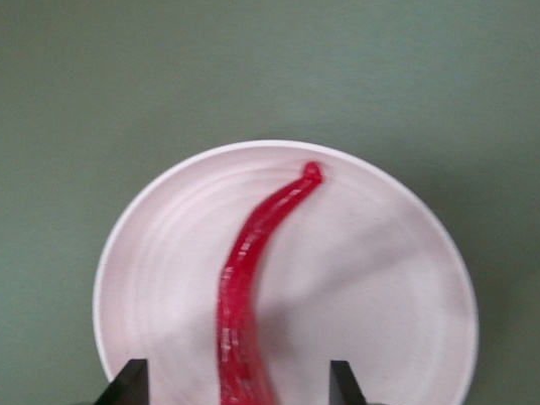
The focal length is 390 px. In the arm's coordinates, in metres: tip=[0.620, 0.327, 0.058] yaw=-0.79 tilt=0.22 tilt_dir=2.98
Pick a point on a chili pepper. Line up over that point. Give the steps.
Chili pepper: pixel (250, 309)
Going straight down, the gripper lands at: (264, 315)
Error right in the picture ~ -0.008 m
Error up in the picture ~ 0.005 m
Picture right, in the arm's axes = (cos(yaw), sin(yaw)) = (cos(-0.79), sin(-0.79)) = (0.704, -0.710)
Picture up, in the arm's axes = (-sin(yaw), cos(yaw)) = (0.710, 0.704)
Move = error right * picture right + error up * picture up = -0.008 * (0.704, -0.710) + 0.005 * (0.710, 0.704) = (-0.002, 0.009) m
New position = tip + move = (0.620, 0.327) + (-0.002, 0.009) = (0.618, 0.336) m
Distance to move = sqrt((-0.002)**2 + 0.009**2) = 0.009 m
Lined up to begin with (within 0.02 m)? 0.009 < 0.02, so yes
